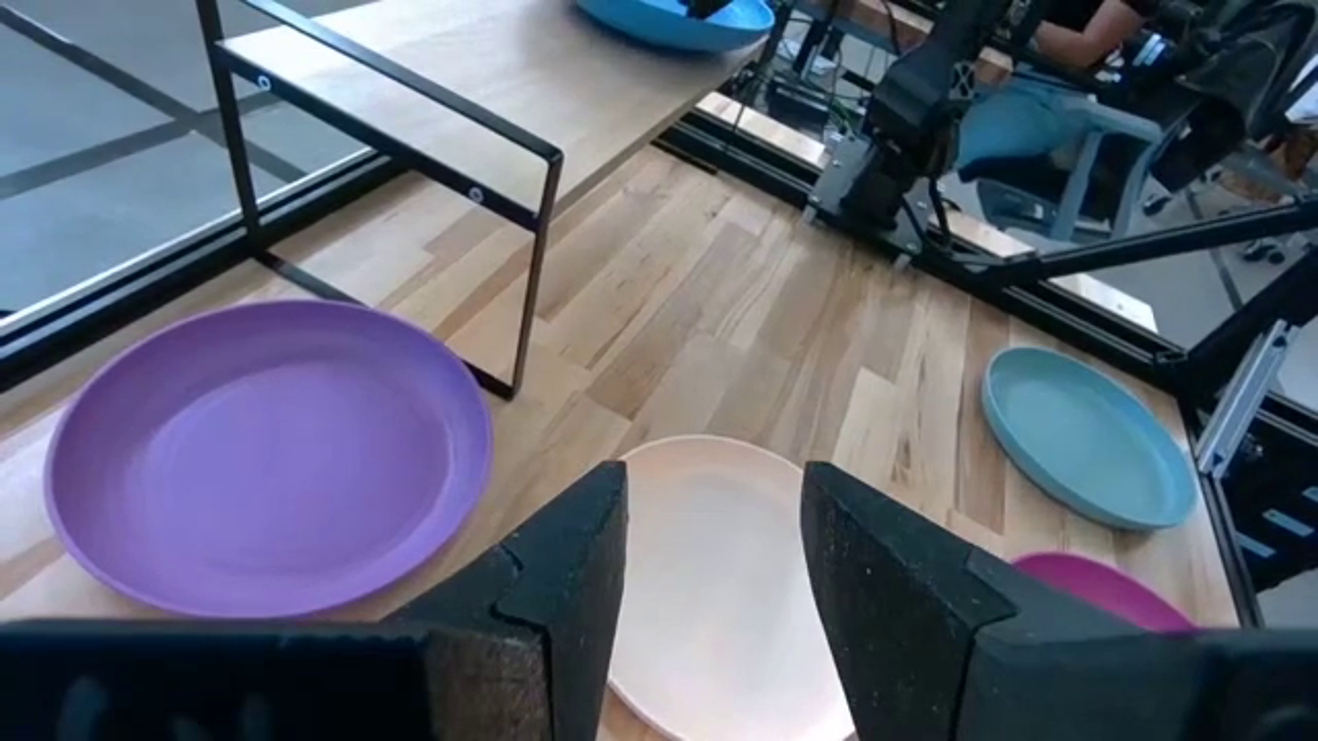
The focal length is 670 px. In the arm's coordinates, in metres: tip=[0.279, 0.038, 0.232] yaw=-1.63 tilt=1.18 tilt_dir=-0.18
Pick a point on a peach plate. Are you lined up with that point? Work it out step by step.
Peach plate: at (721, 577)
Going straight down, the gripper lands: below the image
Error right in the image ≈ 0.093 m
Error up in the image ≈ 0.132 m
Image right, in the arm's axes = (cos(yaw), sin(yaw)) = (cos(-1.63), sin(-1.63)) = (-0.059, -0.998)
Image up, in the arm's axes = (-sin(yaw), cos(yaw)) = (0.998, -0.059)
Move = error right × image right + error up × image up = 0.093 × (-0.059, -0.998) + 0.132 × (0.998, -0.059) = (0.126, -0.101) m
Goal = tip + move = (0.279, 0.038) + (0.126, -0.101) = (0.405, -0.063) m
Length of the move = √(0.126² + (-0.101)²) = 0.161 m
Lined up (within 0.02 m)? 0.161 ≥ 0.02, so no
